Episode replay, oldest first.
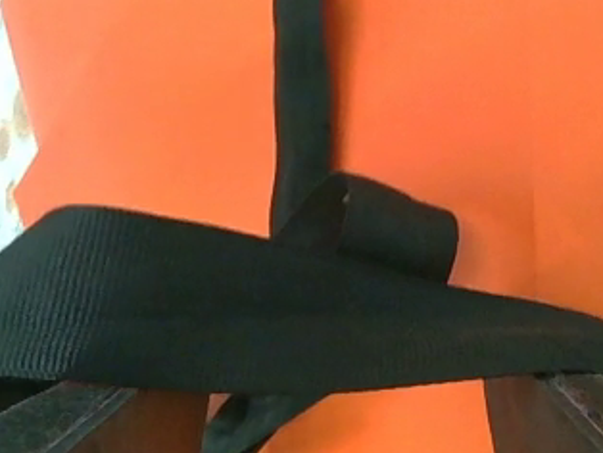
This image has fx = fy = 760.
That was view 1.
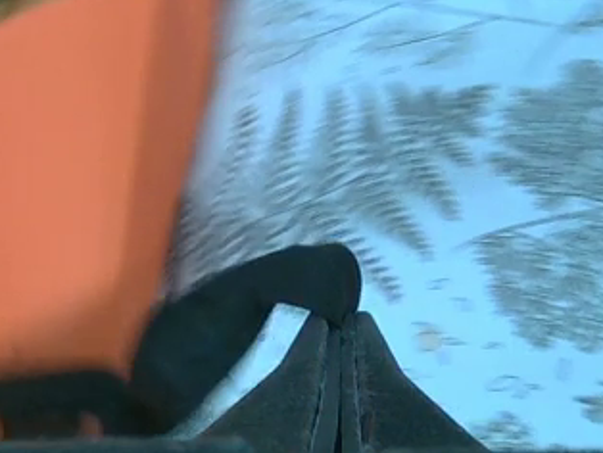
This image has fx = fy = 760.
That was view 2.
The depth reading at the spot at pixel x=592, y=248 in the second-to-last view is 14.3 cm.
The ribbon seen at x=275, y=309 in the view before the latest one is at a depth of 11.3 cm.
